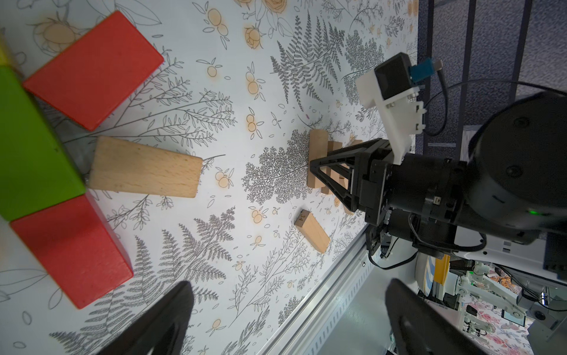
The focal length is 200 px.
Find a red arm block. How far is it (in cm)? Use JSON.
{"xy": [93, 75], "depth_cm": 10.6}
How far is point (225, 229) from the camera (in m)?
0.202
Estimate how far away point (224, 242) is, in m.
0.203
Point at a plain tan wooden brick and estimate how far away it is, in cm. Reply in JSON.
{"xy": [130, 166], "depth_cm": 12.1}
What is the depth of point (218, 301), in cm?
20.6
